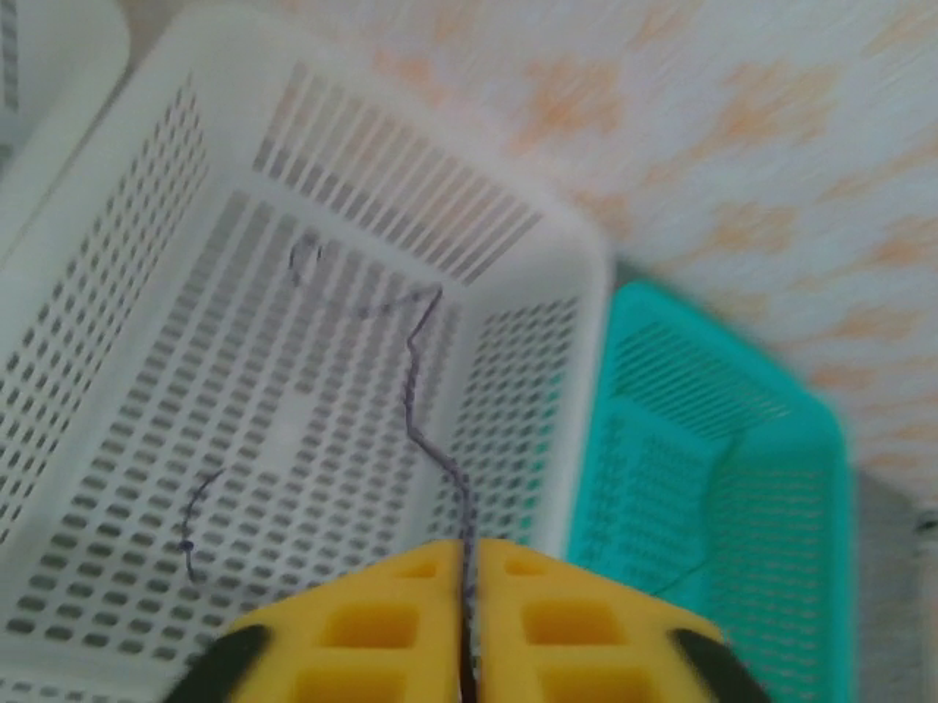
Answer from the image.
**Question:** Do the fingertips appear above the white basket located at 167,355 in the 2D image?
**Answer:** no

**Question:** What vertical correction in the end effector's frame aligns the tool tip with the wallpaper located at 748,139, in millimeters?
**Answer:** 43 mm up

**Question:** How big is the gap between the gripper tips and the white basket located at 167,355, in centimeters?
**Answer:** 27.4 cm

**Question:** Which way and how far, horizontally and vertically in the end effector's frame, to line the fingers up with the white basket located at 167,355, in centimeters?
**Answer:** 16.5 cm to the left, 6.5 cm down

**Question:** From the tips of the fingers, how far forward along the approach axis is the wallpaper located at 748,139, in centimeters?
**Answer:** 24.3 cm

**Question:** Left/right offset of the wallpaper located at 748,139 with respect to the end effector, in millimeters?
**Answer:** 141 mm to the right

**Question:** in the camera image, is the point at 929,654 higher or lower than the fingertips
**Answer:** lower

